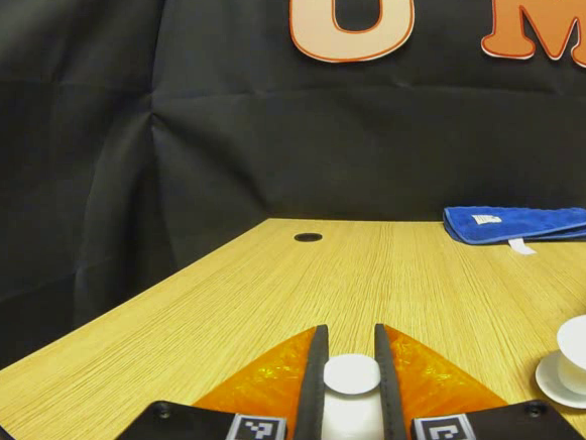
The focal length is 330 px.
point (514, 171) distance to camera (centimetres) = 54.5
depth reading for point (545, 329) (centimetres) = 23.9
viewer distance to point (439, 81) (centimetres) = 53.4
